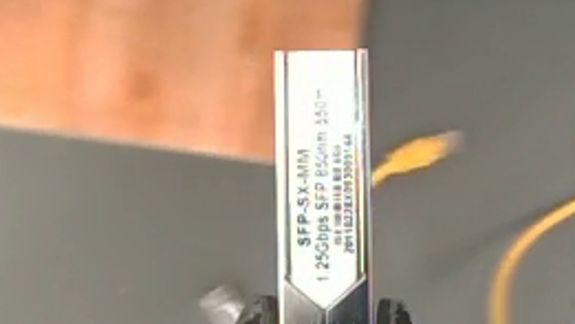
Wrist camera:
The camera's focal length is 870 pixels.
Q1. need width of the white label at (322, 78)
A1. around 0.4 in

